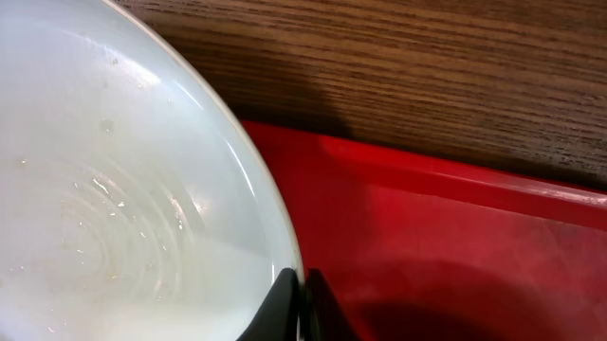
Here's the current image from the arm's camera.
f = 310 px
Find the distance between pixel (63,231) and the table at pixel (428,77). No need to be exact. Answer in a sentence.
A string stretched from pixel (63,231) to the table at pixel (428,77) would measure 146 millimetres.

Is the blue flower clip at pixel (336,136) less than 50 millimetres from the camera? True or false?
This image doesn't seem to have a blue flower clip in it.

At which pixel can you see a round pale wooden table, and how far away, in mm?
I don't see the round pale wooden table anywhere in the frame.

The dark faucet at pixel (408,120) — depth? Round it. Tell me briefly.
The camera can't see the dark faucet from here.

